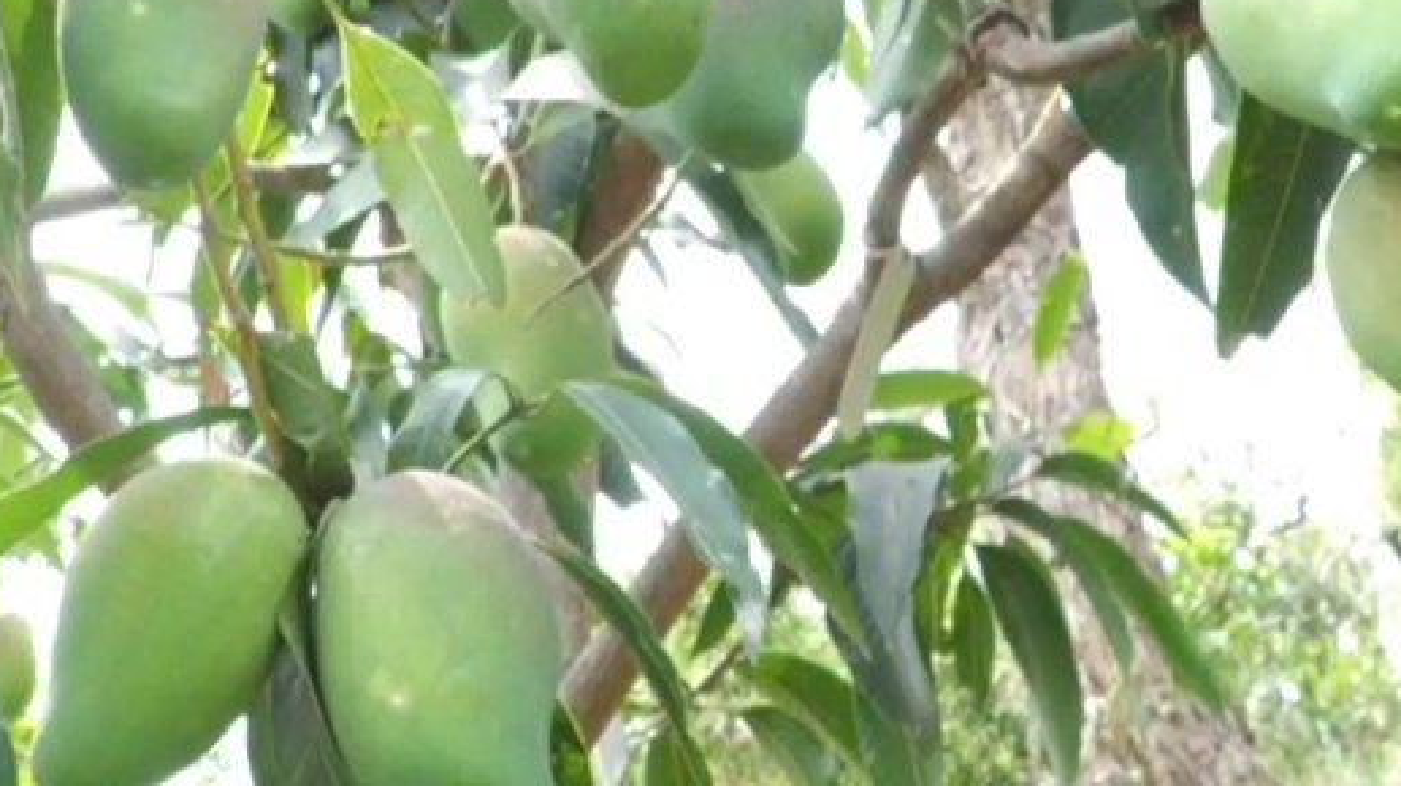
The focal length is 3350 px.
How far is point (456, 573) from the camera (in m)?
0.870
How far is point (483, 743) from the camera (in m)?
0.844
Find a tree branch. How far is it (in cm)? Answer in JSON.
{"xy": [825, 386], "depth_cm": 126.3}
